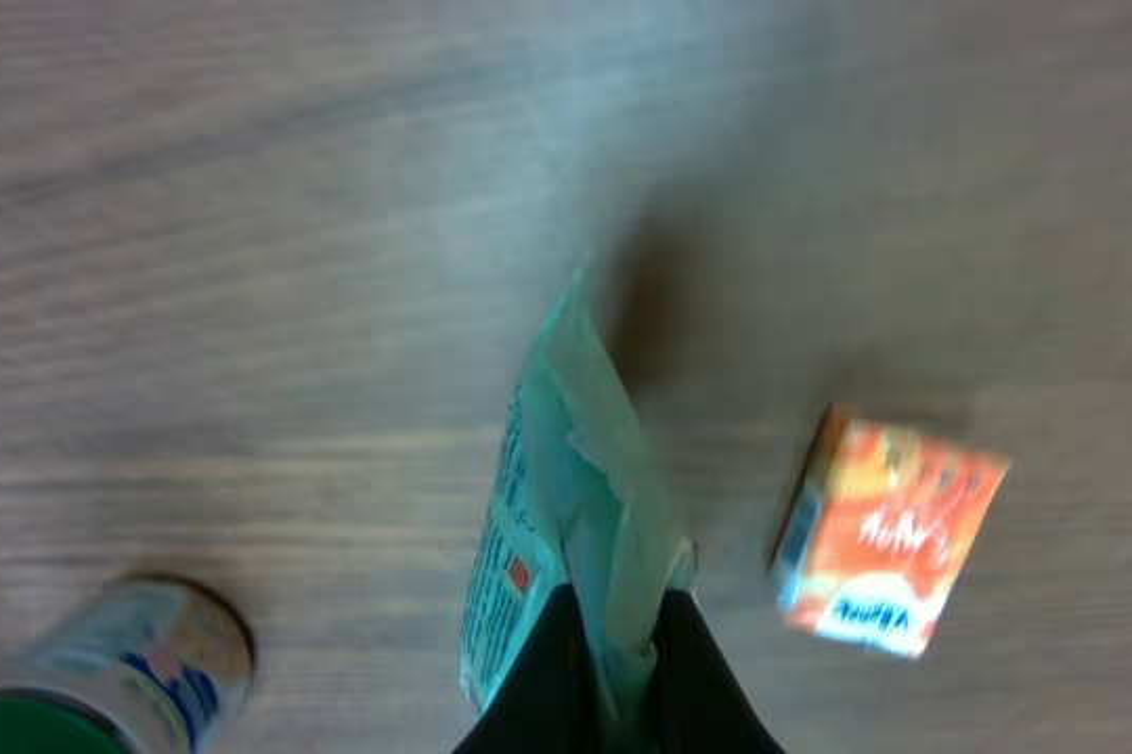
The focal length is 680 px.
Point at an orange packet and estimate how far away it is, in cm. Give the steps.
Pixel: (898, 491)
Opposite edges: (793, 506), (961, 564)
Size in the image = √((961 - 793)² + (564 - 506)²) = 178 px
Real size ≈ 5.5 cm
Distance from the camera = focal length × real size / size in the image = 680 × 5.5 / 178 = 21.0 cm
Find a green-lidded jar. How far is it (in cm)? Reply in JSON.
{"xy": [128, 683], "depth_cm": 20.9}
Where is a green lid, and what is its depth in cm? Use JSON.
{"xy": [40, 723], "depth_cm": 18.9}
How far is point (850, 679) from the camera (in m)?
0.264
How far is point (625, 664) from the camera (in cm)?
7.6
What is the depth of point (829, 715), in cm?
26.9
